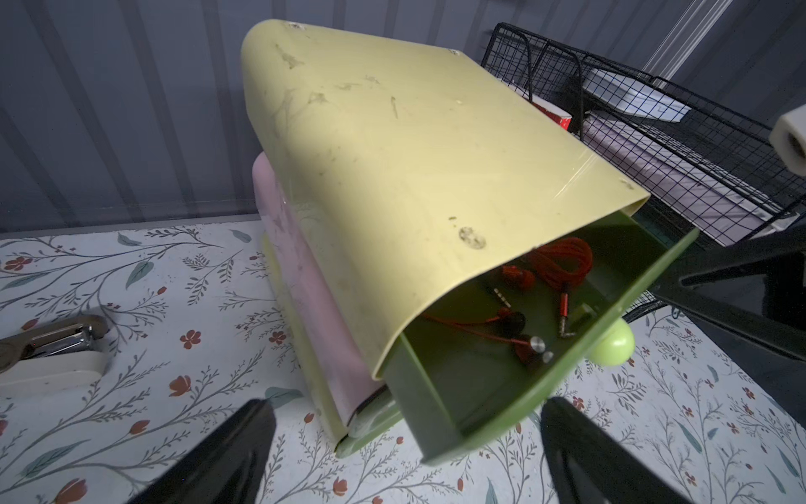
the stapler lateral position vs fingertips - left by 24.4 centimetres
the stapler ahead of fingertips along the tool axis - 8.5 centimetres
